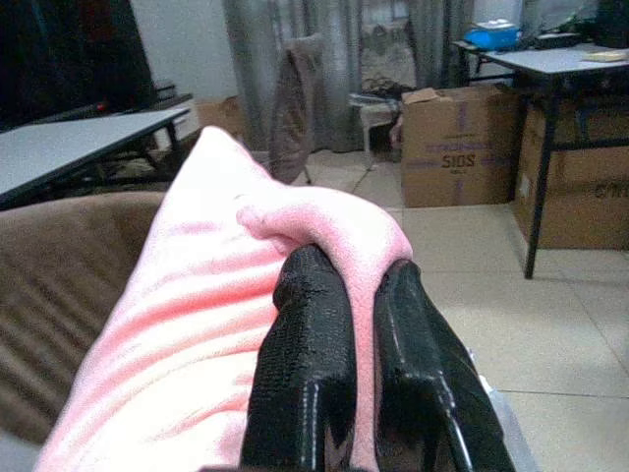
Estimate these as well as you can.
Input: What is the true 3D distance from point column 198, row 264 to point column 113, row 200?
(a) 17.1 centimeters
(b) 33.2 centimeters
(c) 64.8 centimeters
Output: (c)
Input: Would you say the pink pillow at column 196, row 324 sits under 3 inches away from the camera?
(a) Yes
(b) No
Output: (b)
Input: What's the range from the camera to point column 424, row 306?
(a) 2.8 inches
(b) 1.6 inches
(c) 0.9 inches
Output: (a)
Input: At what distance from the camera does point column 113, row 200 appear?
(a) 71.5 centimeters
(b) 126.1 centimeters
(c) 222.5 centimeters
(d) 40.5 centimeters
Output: (a)
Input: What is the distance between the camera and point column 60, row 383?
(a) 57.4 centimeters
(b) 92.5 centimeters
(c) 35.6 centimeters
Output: (a)
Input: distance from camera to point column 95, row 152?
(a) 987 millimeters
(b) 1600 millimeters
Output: (a)
